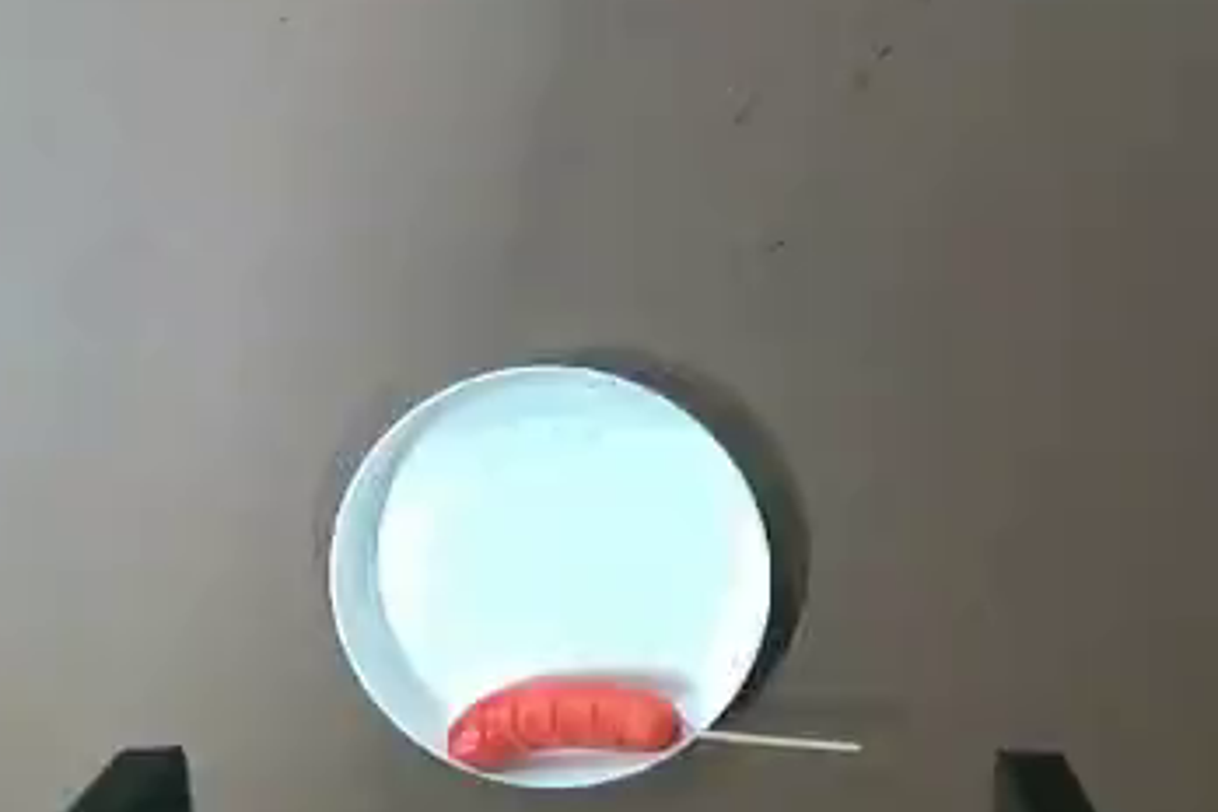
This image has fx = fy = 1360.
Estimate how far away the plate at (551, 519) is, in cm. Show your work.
Real size ≈ 18.3 cm
Edge pixels: (330, 575), (768, 575)
Size in the image = 768 − 330 = 438 px
Depth = focal length × real size ÷ size in the image = 1360 × 18.3 ÷ 438 = 56.8 cm
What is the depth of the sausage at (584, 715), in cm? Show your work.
Real size ≈ 9.4 cm
Edge pixels: (450, 730), (673, 706)
Size in the image = √((673 − 450)² + (730 − 706)²) = 224 px
Depth = focal length × real size ÷ size in the image = 1360 × 9.4 ÷ 224 = 57.1 cm
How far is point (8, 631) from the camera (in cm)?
58.8
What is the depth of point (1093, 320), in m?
0.56
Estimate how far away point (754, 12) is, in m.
0.55
